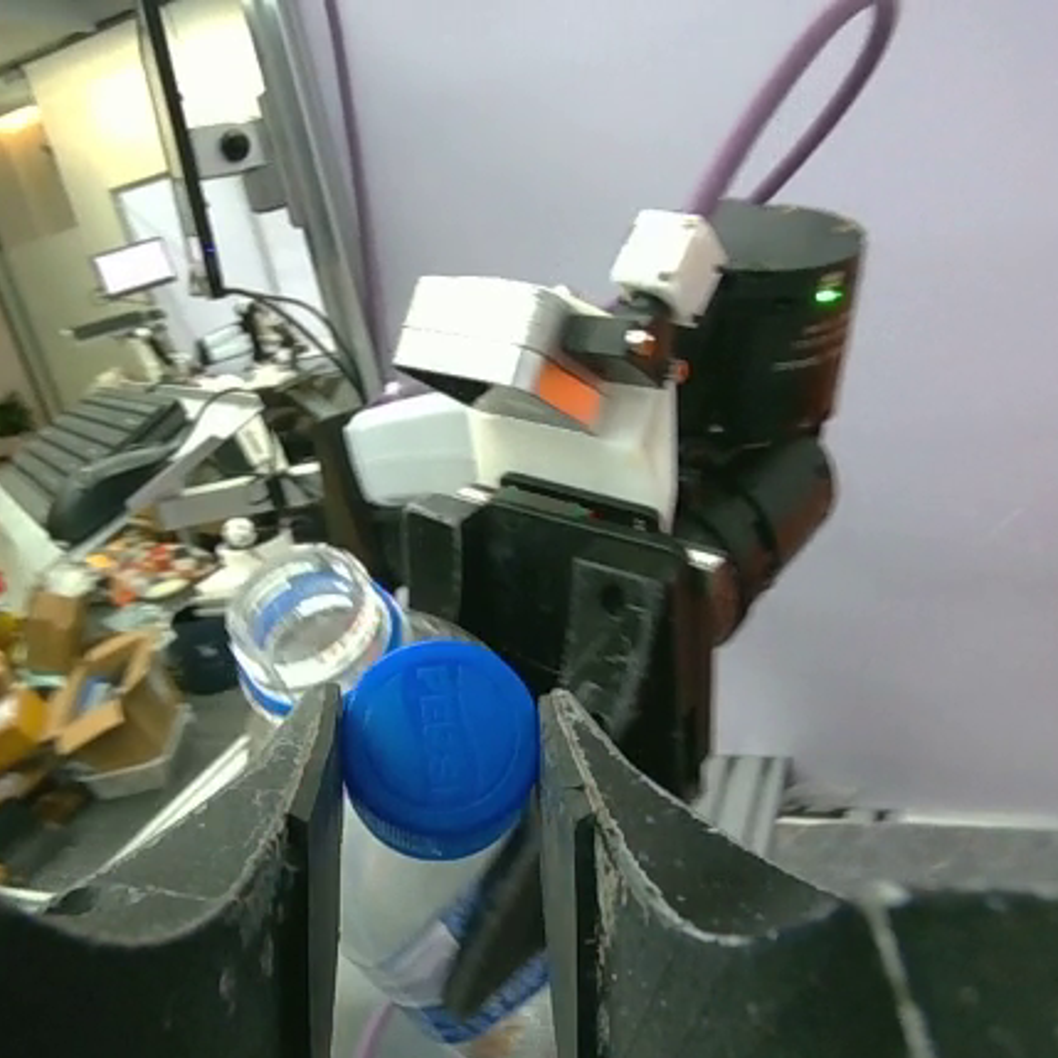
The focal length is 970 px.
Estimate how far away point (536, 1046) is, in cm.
27.5
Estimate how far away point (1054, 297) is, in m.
0.601
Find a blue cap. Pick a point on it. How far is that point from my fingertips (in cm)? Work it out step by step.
Where the fingertips would meet: at (443, 709), depth ≈ 14.9 cm
Blue cap: at (442, 716), depth ≈ 13.8 cm
Forward = object depth − fingertip depth = 13.8 − 14.9 = -1.1 cm
Right of the fingertips ≈ 0.0 cm
Down from the fingertips ≈ 0.0 cm
Straight-line distance = √(forward² + right² + down²) = √((-1.1)² + 0.0² + 0.0²) = 1.1 cm
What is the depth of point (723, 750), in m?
0.849
